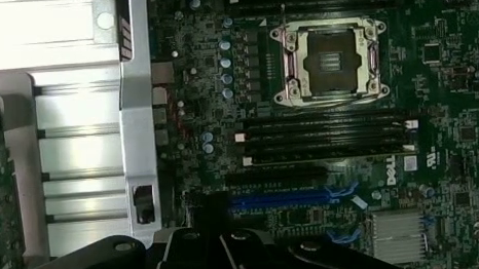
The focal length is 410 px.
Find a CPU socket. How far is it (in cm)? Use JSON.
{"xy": [330, 53], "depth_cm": 35.0}
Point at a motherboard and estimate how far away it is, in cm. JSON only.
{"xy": [321, 84], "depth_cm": 35.0}
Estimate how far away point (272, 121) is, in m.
0.351
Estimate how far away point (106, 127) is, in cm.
36.9
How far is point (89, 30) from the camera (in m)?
0.365
